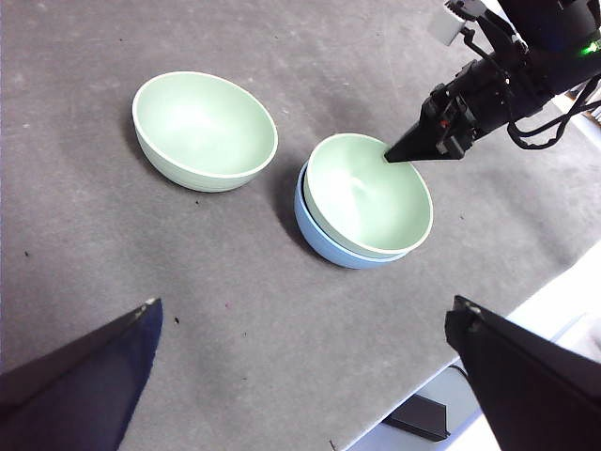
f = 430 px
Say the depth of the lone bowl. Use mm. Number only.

462

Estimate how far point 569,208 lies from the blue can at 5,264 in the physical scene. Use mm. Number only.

Blue can not found.

